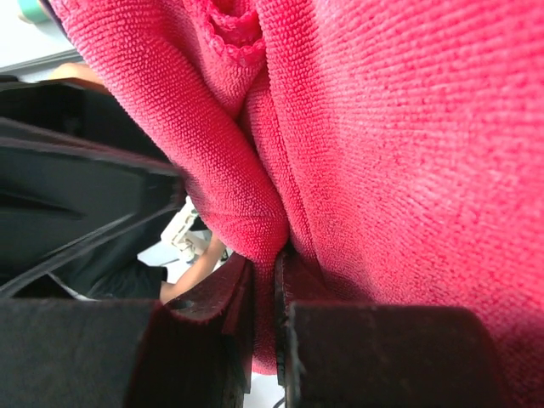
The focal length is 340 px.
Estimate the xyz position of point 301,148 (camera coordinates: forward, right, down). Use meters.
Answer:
(0.099, 0.007, -0.016)

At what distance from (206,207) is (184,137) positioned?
26 millimetres

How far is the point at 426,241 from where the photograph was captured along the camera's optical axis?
0.073 metres

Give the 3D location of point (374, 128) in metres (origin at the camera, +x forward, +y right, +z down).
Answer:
(0.075, 0.021, -0.016)

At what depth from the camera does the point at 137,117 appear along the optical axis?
0.096 metres

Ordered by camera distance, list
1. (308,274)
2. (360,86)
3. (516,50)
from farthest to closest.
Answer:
1. (308,274)
2. (360,86)
3. (516,50)

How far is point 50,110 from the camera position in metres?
0.158

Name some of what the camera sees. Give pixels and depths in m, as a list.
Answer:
- crimson towel (382, 127): 0.073 m

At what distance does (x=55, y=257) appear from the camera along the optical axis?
11.3 cm

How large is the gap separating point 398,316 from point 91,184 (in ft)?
0.326

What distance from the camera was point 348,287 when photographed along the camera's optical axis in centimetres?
11.2

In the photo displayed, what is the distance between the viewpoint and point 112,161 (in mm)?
100

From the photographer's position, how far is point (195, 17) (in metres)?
0.085

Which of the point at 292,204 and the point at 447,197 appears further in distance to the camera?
the point at 292,204

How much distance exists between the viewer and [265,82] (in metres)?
0.098

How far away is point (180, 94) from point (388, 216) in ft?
0.212

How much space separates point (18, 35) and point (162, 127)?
3171 millimetres

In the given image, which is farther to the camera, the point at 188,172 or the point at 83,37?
the point at 188,172
